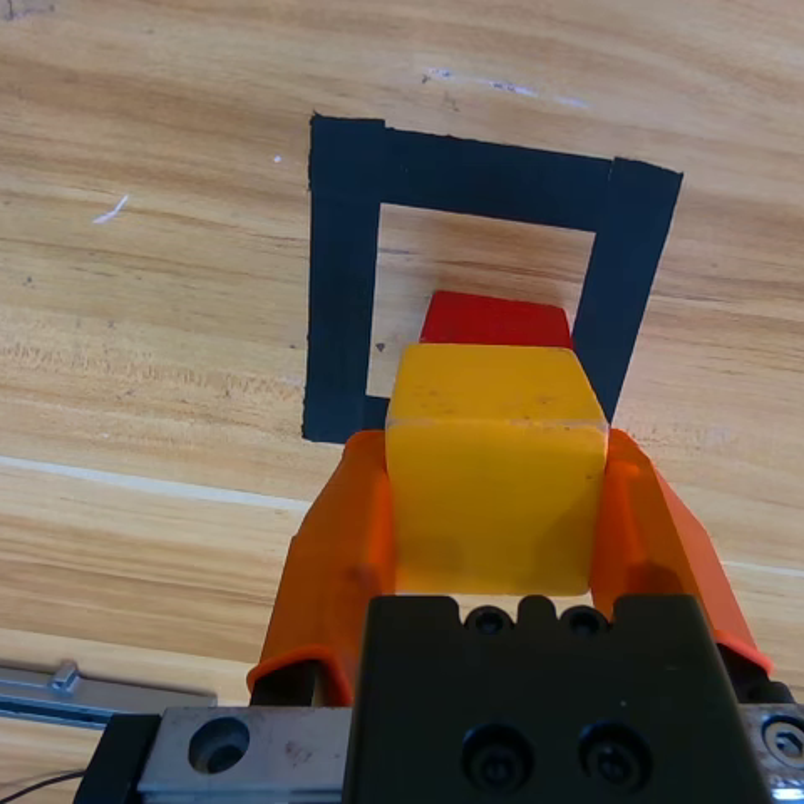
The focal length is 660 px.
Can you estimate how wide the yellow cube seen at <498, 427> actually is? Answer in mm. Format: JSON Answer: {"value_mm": 40}
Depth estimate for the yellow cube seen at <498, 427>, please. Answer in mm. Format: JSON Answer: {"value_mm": 119}
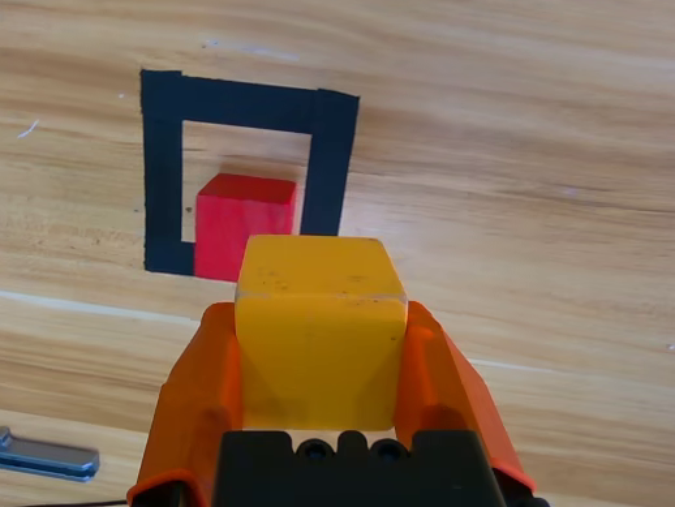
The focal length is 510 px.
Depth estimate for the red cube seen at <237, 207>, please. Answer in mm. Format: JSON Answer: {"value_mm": 219}
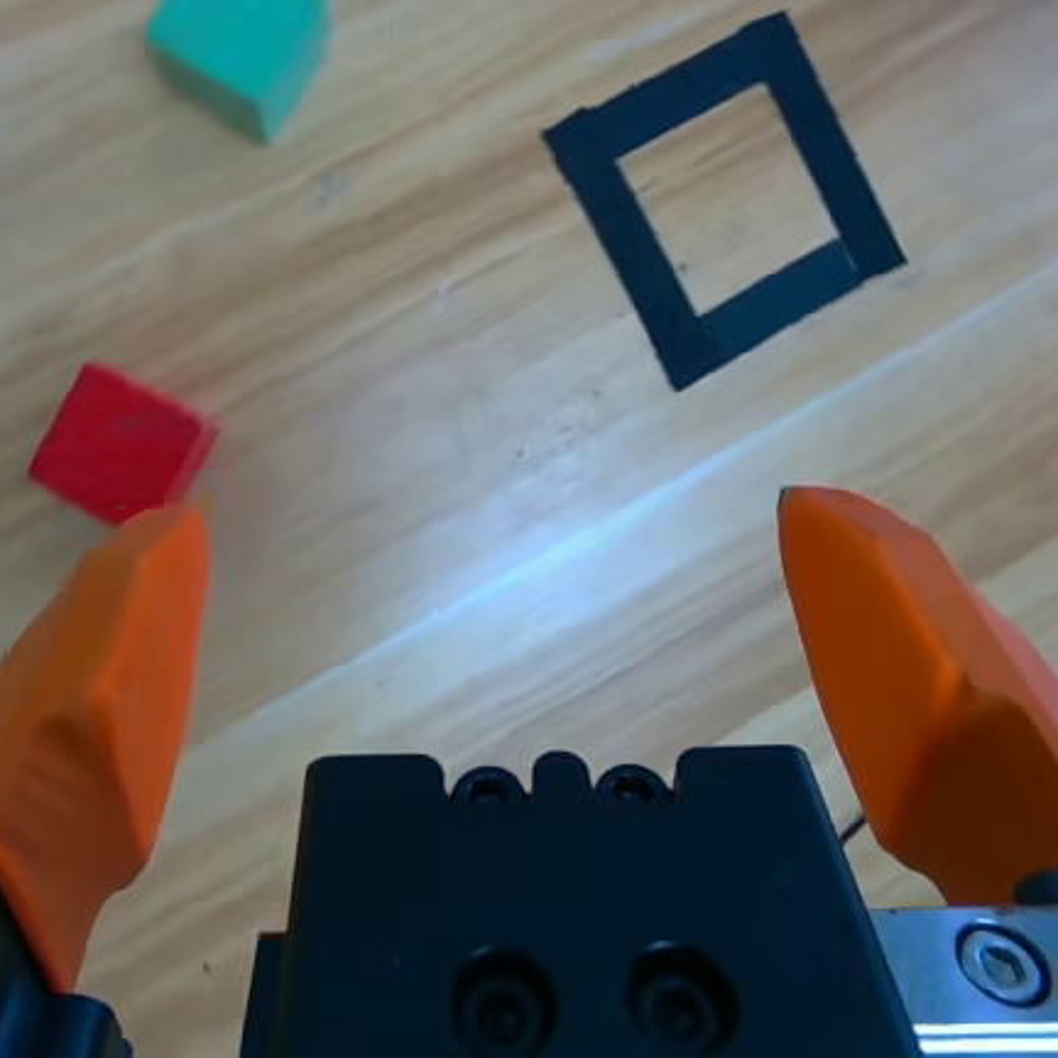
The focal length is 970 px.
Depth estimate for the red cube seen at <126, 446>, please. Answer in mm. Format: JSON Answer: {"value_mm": 284}
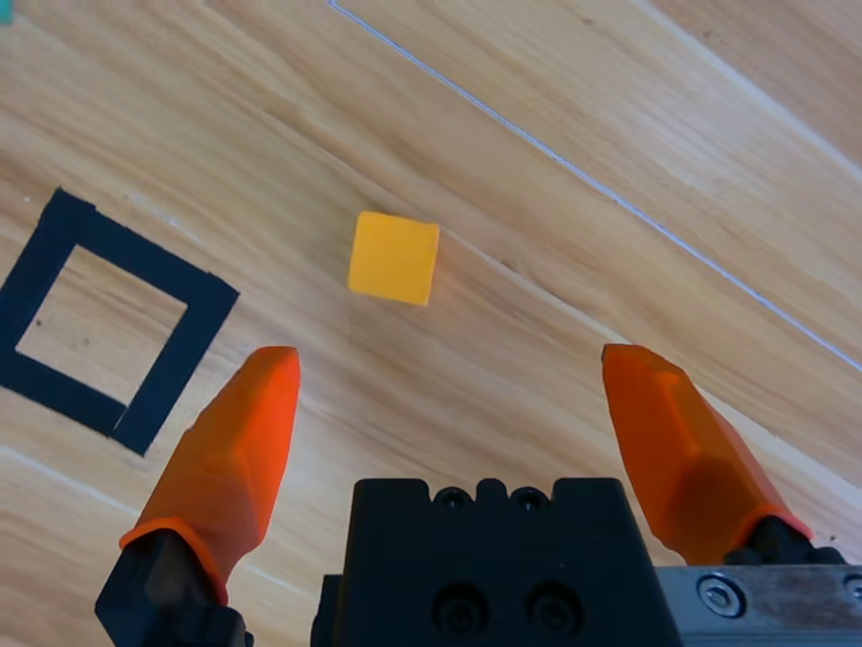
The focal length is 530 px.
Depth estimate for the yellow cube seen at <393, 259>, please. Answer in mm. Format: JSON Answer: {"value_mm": 249}
